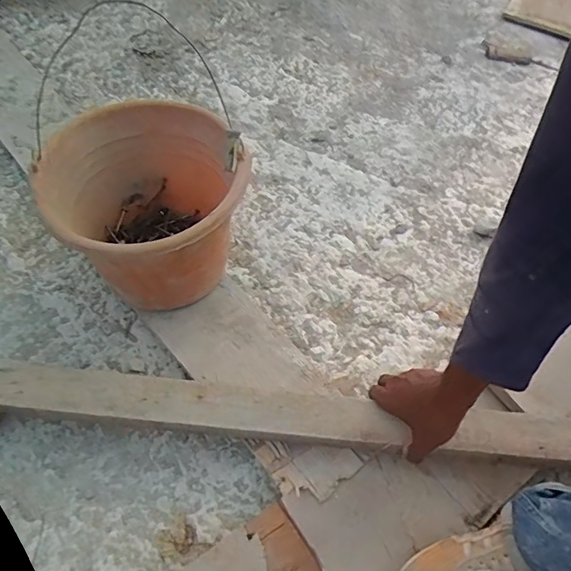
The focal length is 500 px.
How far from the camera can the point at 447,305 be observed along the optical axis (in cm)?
83.3

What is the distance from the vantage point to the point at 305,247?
0.851 m

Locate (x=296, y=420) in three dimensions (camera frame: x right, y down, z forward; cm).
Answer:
(1.3, 16.2, 59.6)

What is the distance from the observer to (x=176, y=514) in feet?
1.908

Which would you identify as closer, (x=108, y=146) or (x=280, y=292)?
(x=108, y=146)

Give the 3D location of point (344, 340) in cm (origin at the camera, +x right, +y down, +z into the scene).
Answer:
(8.9, 8.3, 75.3)

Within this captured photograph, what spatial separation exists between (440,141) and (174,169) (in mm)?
662

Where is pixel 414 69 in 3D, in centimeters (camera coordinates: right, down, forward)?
(34.3, -57.4, 131.8)

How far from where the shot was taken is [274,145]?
101.1 cm

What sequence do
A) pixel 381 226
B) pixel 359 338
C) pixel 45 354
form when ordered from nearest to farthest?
pixel 45 354 → pixel 359 338 → pixel 381 226

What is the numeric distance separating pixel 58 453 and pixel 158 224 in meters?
0.342

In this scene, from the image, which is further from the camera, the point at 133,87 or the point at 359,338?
the point at 133,87

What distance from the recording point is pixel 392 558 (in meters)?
0.567

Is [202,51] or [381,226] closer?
[381,226]

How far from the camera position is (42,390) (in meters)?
0.568

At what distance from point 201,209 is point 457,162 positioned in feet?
2.006

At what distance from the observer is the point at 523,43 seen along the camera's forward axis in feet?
4.848

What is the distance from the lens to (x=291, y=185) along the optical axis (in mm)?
941

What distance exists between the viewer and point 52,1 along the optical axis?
919 mm

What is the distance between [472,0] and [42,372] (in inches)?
69.70

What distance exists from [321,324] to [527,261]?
1.398ft

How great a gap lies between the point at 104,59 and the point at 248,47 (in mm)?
399

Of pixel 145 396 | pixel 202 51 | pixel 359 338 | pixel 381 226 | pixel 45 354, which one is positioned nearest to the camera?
pixel 145 396
